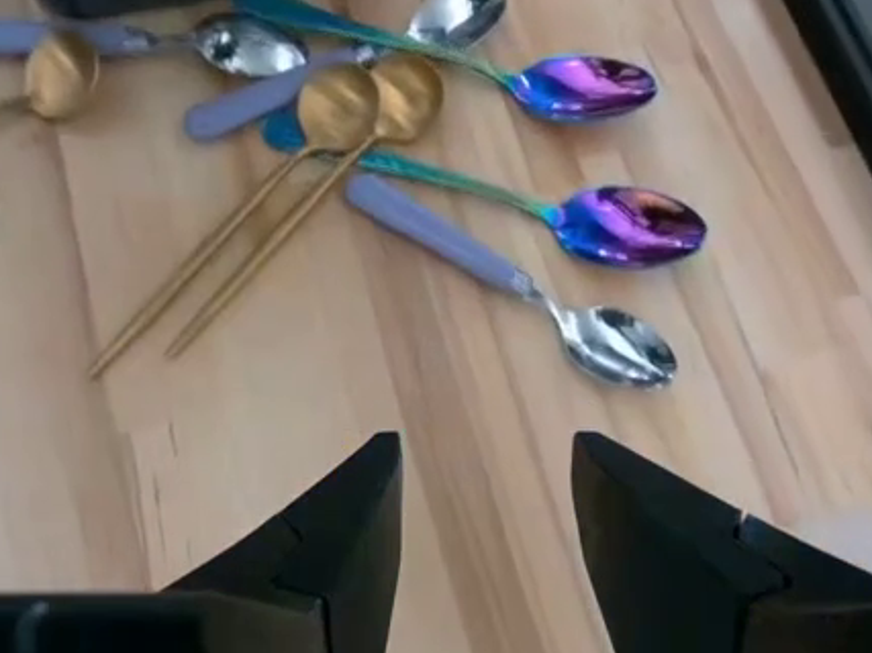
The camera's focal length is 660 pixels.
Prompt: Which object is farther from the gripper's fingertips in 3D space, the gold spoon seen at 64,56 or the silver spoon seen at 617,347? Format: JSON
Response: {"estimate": "gold spoon"}

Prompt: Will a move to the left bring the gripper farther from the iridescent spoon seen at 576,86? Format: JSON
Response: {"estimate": true}

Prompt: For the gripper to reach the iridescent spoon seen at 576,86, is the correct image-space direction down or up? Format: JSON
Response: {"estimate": "up"}

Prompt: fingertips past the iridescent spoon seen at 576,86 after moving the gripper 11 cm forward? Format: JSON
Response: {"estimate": false}

